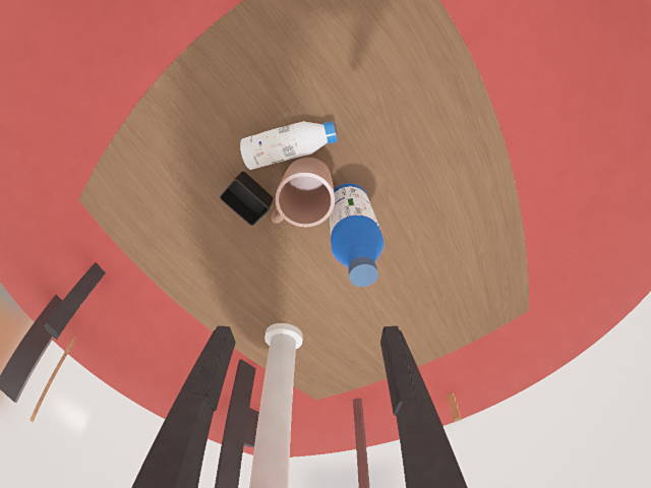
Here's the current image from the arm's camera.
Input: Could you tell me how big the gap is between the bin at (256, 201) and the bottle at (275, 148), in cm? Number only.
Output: 2.1
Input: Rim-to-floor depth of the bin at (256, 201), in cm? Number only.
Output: 3.8
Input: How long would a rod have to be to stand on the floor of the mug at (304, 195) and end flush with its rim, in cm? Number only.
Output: 8.2
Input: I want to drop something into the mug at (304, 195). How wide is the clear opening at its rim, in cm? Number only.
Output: 6.6
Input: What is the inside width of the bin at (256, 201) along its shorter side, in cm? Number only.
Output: 4.0
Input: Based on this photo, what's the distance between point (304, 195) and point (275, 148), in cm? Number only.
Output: 10.2
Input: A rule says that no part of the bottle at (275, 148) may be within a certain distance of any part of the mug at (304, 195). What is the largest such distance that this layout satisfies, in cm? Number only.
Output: 0.7
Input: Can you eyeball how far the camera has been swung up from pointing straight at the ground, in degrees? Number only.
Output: 33
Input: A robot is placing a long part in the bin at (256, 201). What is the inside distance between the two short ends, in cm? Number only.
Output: 6.7
